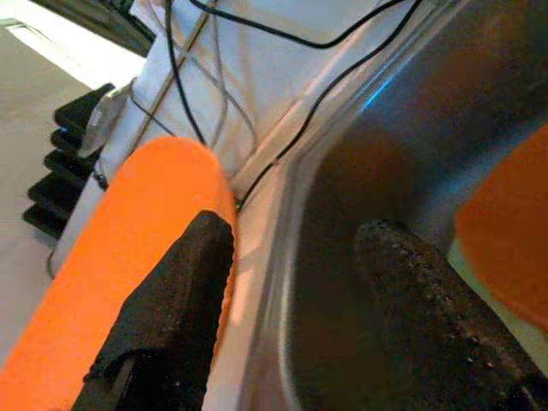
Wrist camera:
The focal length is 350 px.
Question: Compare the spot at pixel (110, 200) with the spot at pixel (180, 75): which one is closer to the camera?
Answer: The spot at pixel (110, 200).

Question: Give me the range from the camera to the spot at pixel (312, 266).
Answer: About 308 millimeters.

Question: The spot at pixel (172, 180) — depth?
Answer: About 241 millimeters.

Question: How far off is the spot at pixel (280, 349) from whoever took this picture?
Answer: About 231 millimeters.

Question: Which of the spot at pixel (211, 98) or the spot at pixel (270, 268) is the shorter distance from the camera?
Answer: The spot at pixel (270, 268).

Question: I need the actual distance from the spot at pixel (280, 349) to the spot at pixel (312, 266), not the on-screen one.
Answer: About 93 millimeters.

